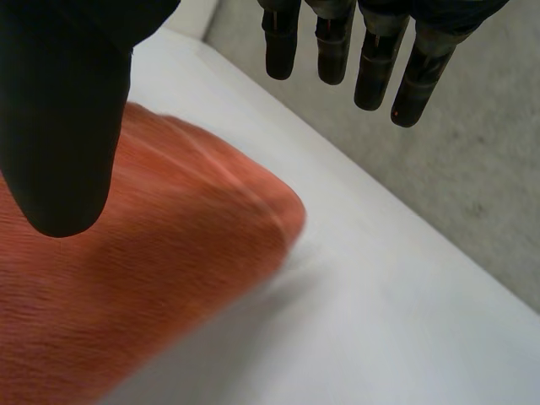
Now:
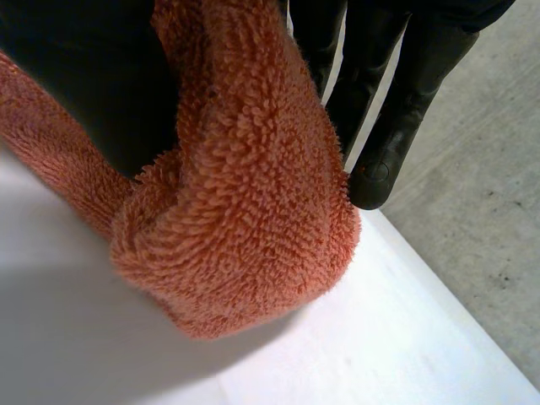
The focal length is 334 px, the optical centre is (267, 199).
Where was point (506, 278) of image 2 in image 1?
[480, 208]
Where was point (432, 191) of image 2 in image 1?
[405, 142]
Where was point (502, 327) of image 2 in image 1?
[482, 251]
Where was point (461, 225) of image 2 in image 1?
[435, 168]
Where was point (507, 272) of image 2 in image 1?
[480, 203]
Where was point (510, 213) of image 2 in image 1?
[475, 149]
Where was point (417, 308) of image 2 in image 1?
[386, 252]
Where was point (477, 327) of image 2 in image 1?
[458, 255]
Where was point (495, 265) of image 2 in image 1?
[469, 198]
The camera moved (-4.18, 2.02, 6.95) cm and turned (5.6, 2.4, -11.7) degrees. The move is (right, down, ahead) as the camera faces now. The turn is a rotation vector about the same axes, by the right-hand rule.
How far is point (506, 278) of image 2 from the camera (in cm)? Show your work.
In image 1: (480, 208)
Lens distortion: small
Without the rotation = (480, 208) rotated by (-5.6, -2.4, 11.7) degrees = (454, 281)
Disparity in x = 454 − 506 = -52 px
Pixels from centre = 454 − 267 = 187 px
Depth = (focal length × move right − pixels from centre × move ahead) / disparity = (334 × (-4.18) − 187 × 6.95) / (-52) = (-1396.12 − 1299.65) / (-52) = -2695.77 / (-52) = 51.8 cm
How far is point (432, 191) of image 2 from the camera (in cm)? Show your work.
In image 1: (405, 142)
Lens distortion: small
Without the rotation = (405, 142) rotated by (-5.6, -2.4, 11.7) degrees = (393, 203)
Disparity in x = 393 − 432 = -39 px
Pixels from centre = 393 − 267 = 126 px
Depth = (focal length × move right − pixels from centre × move ahead) / disparity = (334 × (-4.18) − 126 × 6.95) / (-39) = (-1396.12 − 875.7) / (-39) = -2271.82 / (-39) = 58.3 cm
